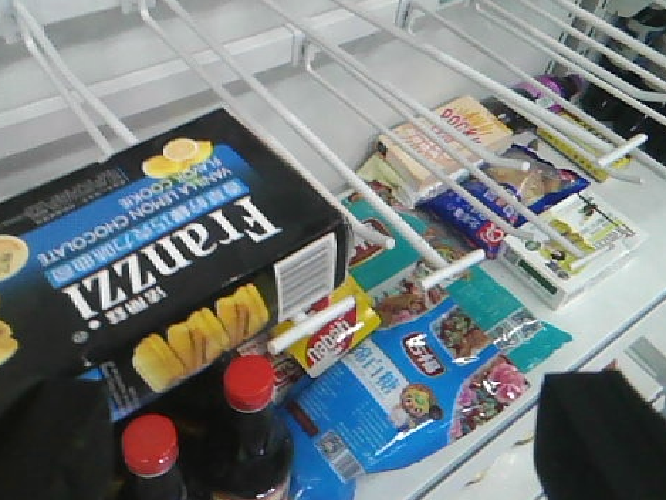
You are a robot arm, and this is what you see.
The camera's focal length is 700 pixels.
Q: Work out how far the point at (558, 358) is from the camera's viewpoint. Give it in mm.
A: 745 mm
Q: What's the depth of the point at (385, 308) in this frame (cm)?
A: 66.5 cm
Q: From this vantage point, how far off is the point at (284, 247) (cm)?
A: 24.3 cm
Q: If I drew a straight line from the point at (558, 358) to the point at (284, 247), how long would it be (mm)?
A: 574 mm
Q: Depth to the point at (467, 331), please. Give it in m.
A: 0.659 m
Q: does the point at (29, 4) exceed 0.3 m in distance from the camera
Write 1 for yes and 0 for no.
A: 1
